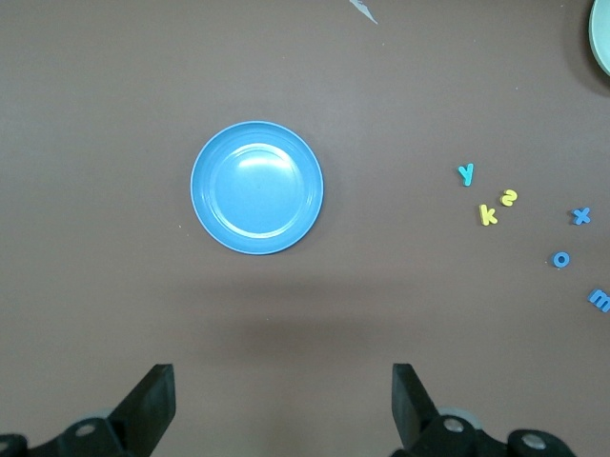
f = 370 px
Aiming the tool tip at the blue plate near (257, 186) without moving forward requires 2.6 inches to the left and 3.9 inches up.
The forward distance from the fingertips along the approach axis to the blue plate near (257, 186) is 16.2 inches.
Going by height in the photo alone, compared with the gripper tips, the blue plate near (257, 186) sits higher.
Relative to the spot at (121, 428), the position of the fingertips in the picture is higher.
